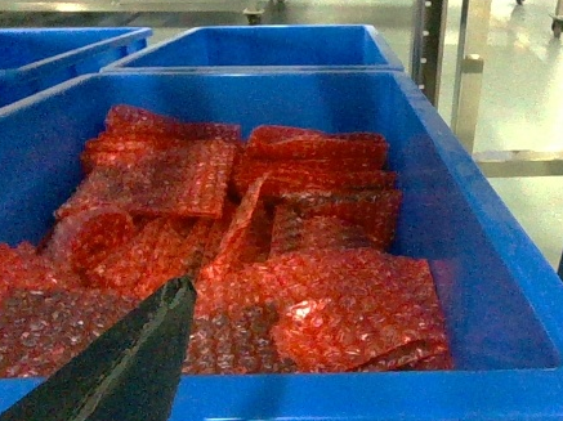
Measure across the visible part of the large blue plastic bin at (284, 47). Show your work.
True size ≈ 34.4 cm
Edges: (146, 49), (389, 47)
Size in pixels = √((389 - 146)² + (49 - 47)²) = 243 px
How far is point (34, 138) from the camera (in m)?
0.431
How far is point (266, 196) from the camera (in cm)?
43.9
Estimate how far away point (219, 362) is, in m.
0.253
